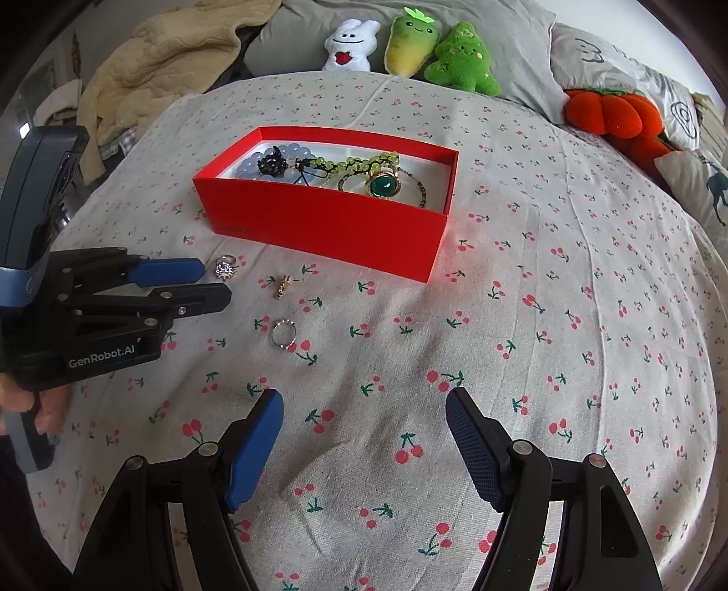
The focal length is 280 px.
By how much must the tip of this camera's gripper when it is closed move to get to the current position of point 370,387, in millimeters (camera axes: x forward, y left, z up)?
(10, -1, 2)

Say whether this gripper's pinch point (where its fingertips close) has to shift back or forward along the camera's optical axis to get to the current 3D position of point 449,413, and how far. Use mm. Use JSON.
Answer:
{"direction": "back", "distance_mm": 22}

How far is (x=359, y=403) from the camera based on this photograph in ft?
0.440

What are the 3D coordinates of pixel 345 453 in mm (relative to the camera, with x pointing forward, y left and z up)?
(116, 9, -60)

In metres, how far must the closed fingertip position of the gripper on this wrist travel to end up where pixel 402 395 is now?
0.019

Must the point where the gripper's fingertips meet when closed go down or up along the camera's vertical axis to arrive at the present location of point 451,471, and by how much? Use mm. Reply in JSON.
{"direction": "down", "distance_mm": 33}

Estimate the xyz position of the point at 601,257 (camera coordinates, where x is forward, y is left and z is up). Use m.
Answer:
(0.195, -0.228, 0.060)

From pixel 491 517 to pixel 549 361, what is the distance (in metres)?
0.097

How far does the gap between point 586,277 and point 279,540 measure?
27.7cm

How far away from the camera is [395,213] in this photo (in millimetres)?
141

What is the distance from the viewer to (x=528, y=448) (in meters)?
0.069

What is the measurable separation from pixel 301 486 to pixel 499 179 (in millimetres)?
313

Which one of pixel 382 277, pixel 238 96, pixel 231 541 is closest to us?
pixel 231 541

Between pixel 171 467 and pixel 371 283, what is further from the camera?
pixel 371 283

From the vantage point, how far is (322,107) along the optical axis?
1.073 ft

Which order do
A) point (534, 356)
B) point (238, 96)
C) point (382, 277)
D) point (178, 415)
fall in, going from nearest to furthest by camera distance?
1. point (178, 415)
2. point (534, 356)
3. point (382, 277)
4. point (238, 96)

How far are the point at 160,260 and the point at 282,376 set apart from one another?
0.120 m

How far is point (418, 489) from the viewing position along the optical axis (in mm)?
106

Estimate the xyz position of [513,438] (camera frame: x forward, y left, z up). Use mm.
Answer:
(123, -77, -62)

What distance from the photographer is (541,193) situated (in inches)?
9.76

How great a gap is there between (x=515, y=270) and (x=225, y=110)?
544 mm

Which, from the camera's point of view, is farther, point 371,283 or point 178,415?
point 371,283

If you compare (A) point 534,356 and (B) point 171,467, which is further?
(A) point 534,356

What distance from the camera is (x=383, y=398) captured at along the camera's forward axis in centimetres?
13.5

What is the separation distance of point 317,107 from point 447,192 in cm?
31.1

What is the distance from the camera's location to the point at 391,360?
0.147m

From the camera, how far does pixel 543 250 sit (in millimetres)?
197
